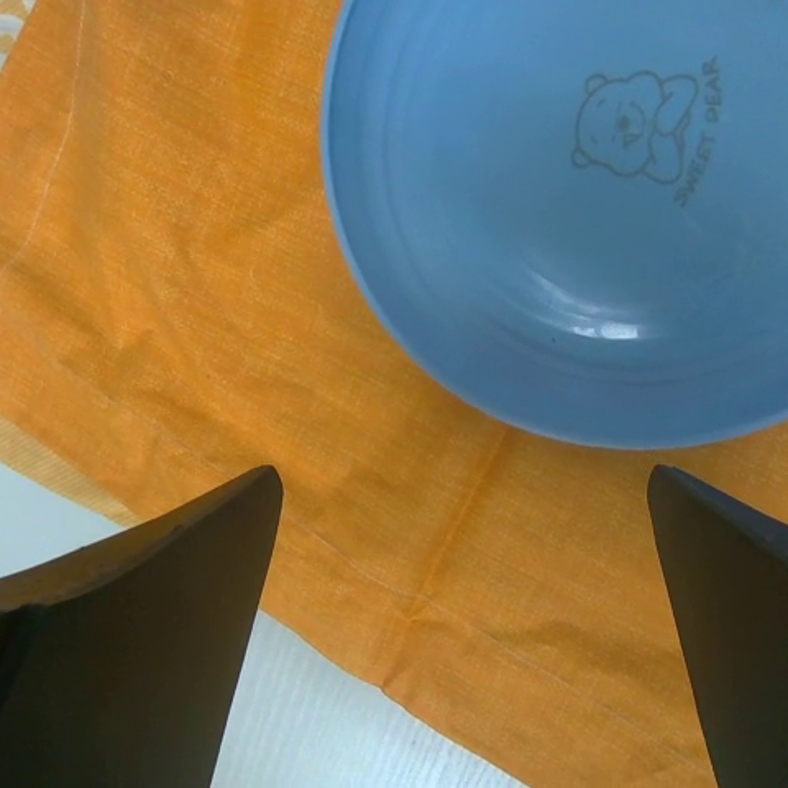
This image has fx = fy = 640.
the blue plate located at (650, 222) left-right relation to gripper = right
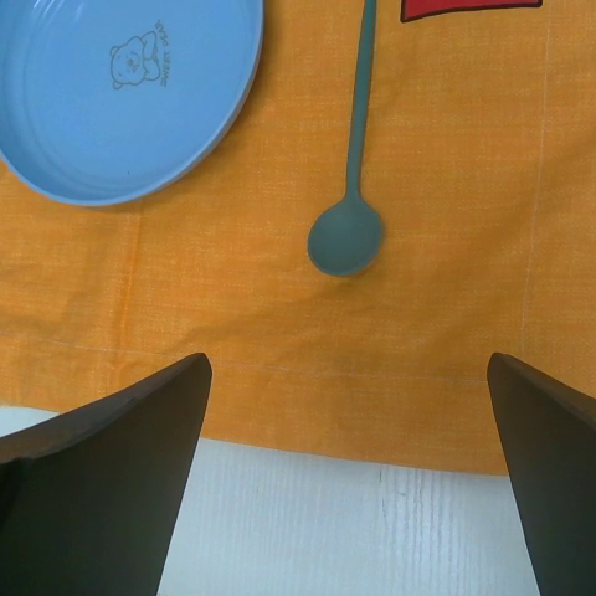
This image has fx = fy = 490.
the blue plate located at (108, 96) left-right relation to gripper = left
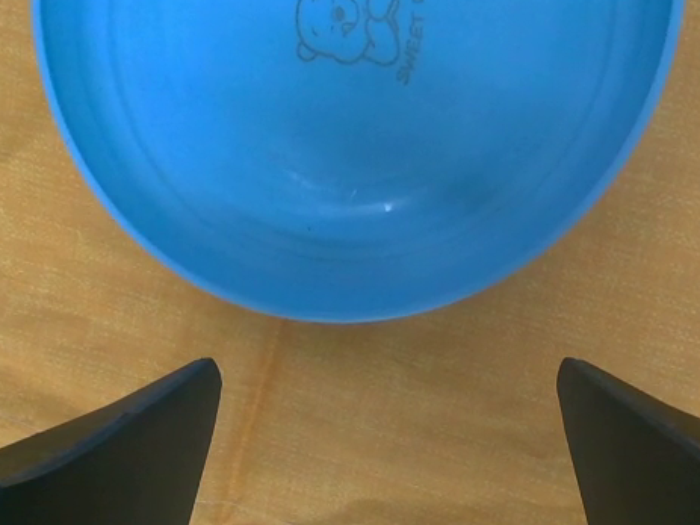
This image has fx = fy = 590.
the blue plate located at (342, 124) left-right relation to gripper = left
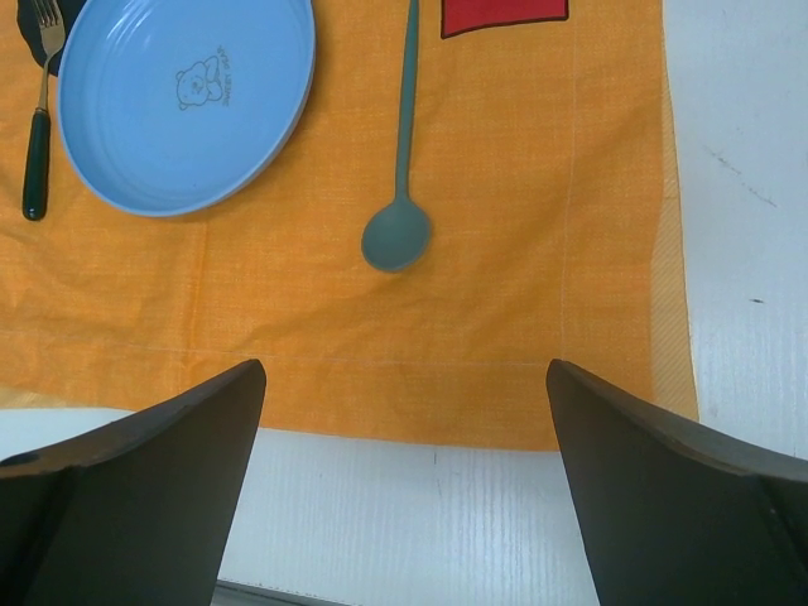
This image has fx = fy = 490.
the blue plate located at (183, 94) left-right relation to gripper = left
